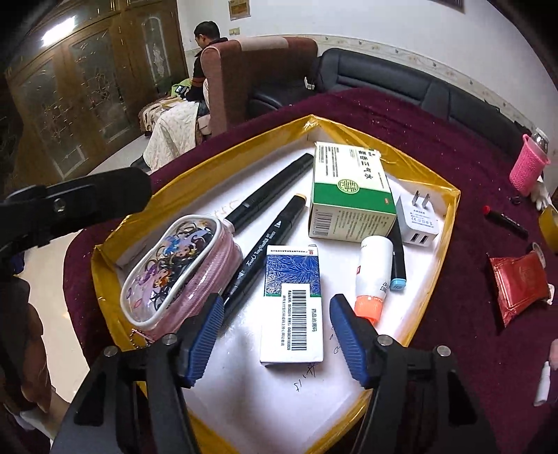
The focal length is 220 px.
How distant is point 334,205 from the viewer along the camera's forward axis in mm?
153

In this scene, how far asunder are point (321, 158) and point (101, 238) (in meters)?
0.262

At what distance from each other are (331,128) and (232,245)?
0.700ft

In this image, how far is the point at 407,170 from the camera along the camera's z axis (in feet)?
0.697

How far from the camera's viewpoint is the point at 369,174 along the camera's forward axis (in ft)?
0.572

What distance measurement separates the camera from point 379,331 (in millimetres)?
136

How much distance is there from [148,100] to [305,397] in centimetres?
323.5

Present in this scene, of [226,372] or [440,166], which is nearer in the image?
[226,372]

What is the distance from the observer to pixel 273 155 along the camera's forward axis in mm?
258

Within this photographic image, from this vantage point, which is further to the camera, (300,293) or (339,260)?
(339,260)

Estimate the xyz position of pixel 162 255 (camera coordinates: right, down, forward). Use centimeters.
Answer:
(-8.4, 1.0, 14.3)

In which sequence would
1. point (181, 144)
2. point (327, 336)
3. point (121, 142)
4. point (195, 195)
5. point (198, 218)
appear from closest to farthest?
point (327, 336) < point (198, 218) < point (195, 195) < point (181, 144) < point (121, 142)

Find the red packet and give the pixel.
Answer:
(519, 286)

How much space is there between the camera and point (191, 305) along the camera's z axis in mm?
118

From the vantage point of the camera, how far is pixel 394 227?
0.568ft

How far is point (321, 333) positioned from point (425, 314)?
0.351 feet

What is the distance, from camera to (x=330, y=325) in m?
0.142

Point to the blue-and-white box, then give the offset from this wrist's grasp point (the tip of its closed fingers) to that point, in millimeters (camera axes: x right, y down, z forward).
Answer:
[293,304], offset (9, -1, -11)

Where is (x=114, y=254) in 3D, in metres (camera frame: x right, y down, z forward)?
(-0.146, 0.012, 0.155)
